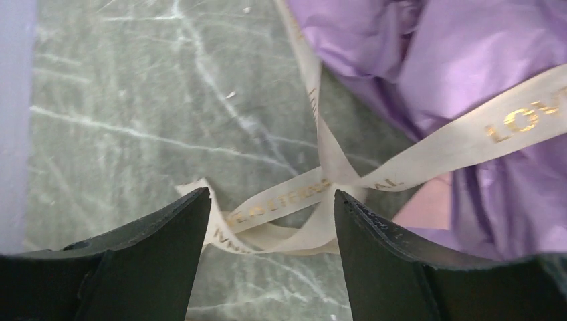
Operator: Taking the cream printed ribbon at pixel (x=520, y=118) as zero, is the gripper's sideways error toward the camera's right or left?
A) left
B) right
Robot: A
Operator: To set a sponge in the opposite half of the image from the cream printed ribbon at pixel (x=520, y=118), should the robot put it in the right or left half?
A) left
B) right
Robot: A
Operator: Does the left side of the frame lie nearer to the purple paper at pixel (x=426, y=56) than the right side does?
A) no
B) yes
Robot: A
